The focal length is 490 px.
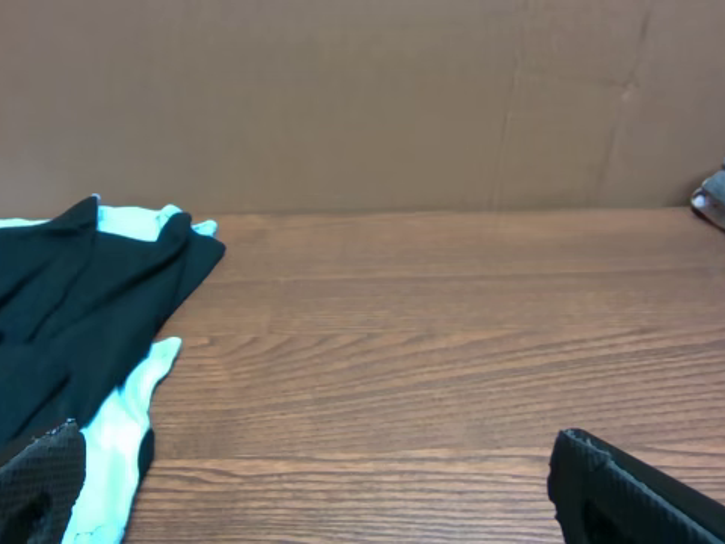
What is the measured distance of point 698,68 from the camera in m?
0.60

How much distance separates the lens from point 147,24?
0.49m

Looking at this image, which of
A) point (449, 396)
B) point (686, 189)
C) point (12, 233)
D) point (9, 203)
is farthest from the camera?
point (686, 189)

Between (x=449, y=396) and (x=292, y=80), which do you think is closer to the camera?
(x=449, y=396)

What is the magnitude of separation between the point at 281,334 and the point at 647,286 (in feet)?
1.15

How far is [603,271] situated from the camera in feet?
1.68

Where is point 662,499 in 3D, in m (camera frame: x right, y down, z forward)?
(0.041, 0.031, 0.070)

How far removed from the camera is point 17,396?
271 mm

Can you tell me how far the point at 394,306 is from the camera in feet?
1.46

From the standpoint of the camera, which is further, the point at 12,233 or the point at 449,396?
the point at 12,233

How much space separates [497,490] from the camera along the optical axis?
0.931 feet

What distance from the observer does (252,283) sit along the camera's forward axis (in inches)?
18.43

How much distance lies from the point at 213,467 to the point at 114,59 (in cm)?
44.6

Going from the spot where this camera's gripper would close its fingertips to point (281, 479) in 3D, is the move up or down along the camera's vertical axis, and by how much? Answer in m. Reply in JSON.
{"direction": "down", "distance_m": 0.086}

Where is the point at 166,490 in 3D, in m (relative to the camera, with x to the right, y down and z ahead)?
(-0.111, 0.124, 0.269)

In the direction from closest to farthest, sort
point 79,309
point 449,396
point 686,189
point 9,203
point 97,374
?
point 97,374
point 449,396
point 79,309
point 9,203
point 686,189

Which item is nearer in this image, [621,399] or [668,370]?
[621,399]

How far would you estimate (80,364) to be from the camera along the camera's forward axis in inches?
12.12

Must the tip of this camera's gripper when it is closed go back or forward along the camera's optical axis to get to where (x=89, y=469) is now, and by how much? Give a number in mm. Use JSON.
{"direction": "forward", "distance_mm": 161}

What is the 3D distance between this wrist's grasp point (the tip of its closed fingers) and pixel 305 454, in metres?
0.22

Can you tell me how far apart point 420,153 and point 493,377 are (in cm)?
32.3

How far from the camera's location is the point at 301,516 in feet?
0.86

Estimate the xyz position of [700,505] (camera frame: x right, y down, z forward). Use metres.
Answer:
(0.044, 0.031, 0.068)

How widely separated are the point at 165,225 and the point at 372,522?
0.37 m

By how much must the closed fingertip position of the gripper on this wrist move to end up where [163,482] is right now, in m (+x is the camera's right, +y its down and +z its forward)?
(-0.105, 0.088, 0.178)

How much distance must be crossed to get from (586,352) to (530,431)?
0.11 meters

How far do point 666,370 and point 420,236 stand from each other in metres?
0.27
